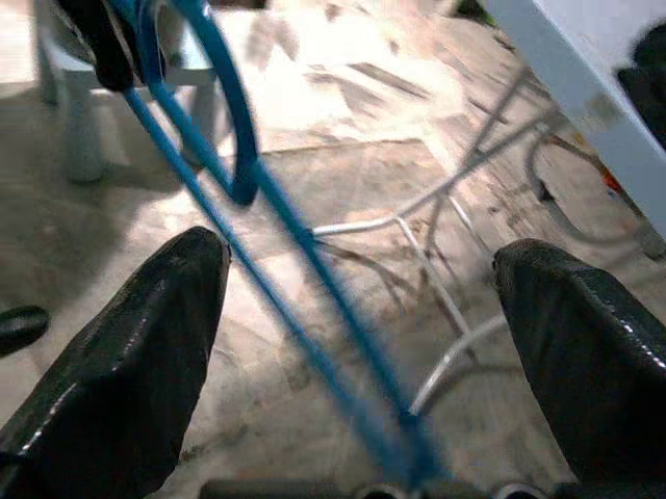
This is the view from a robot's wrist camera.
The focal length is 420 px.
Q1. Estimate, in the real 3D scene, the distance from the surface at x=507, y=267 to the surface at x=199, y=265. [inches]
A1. The distance of the surface at x=507, y=267 from the surface at x=199, y=265 is about 2.7 inches.

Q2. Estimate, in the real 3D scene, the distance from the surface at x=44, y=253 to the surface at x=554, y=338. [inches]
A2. The distance of the surface at x=44, y=253 from the surface at x=554, y=338 is about 36.7 inches.

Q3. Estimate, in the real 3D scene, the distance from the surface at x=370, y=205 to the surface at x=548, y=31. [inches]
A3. The distance of the surface at x=370, y=205 from the surface at x=548, y=31 is about 30.9 inches.

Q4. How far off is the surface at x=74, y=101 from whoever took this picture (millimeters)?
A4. Along the camera's viewing axis, the surface at x=74, y=101 is 751 millimeters out.

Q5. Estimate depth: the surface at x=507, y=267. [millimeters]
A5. Measured from the camera, the surface at x=507, y=267 is 97 millimeters away.

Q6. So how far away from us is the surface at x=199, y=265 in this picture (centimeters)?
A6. The surface at x=199, y=265 appears at a camera distance of 8.2 centimeters.

